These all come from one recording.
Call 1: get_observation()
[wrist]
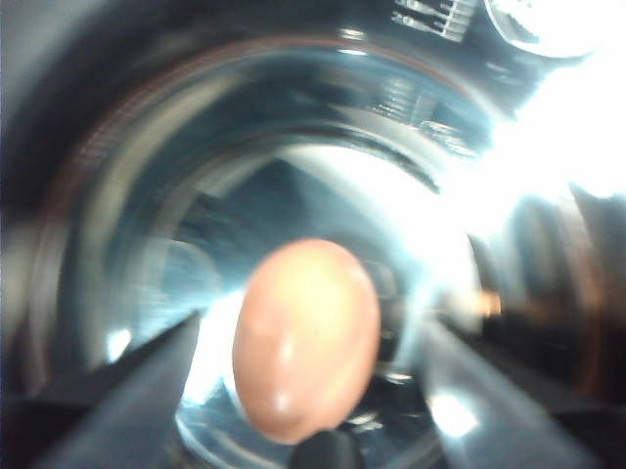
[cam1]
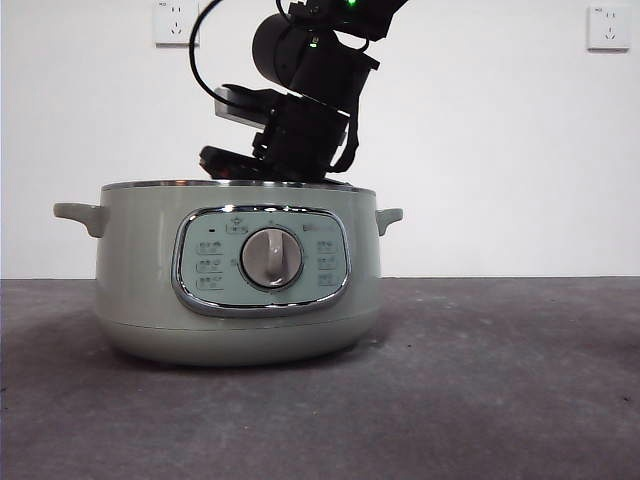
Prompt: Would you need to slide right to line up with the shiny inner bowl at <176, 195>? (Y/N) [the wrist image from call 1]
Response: N

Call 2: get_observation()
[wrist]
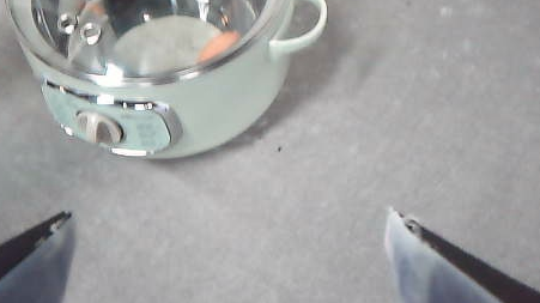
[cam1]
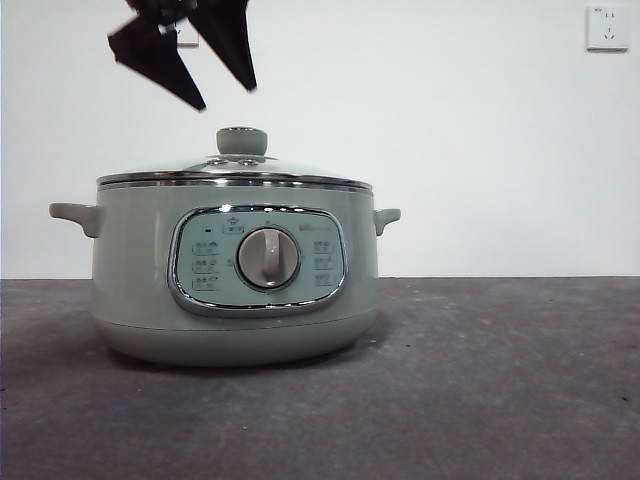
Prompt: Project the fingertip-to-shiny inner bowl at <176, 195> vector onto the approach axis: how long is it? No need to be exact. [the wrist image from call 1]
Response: 6 cm ahead.

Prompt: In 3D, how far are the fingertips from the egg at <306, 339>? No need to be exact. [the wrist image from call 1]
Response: Something like 2 cm.

